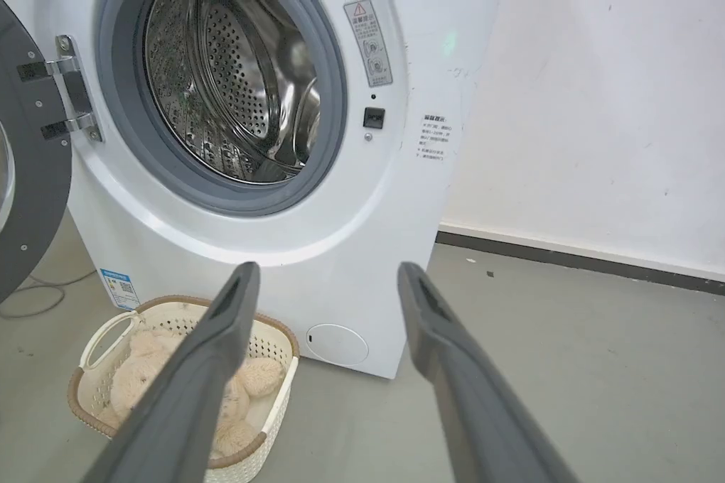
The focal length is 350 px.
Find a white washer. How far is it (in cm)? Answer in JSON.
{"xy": [185, 172], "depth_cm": 54.5}
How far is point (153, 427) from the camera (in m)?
0.06
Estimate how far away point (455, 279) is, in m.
0.91
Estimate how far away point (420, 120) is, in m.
0.36
